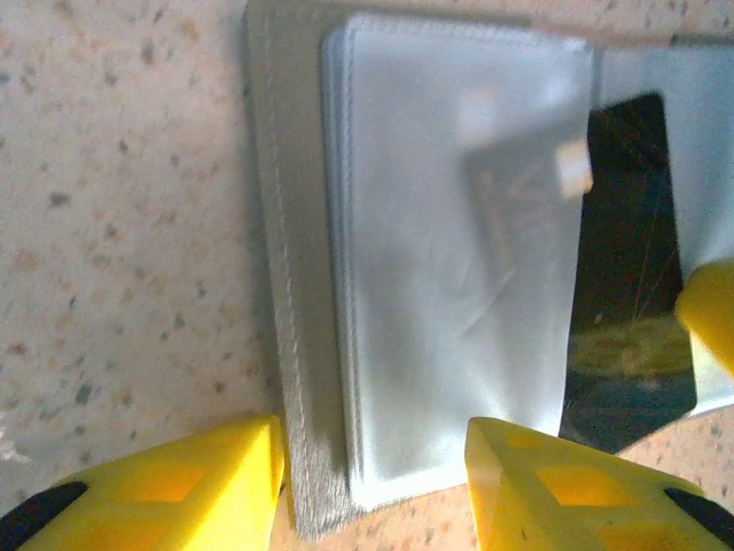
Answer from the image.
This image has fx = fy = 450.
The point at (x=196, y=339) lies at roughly 86 mm from the camera.
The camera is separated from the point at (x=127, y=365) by 83 mm.
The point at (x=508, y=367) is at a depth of 105 mm.
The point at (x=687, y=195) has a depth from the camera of 114 mm.
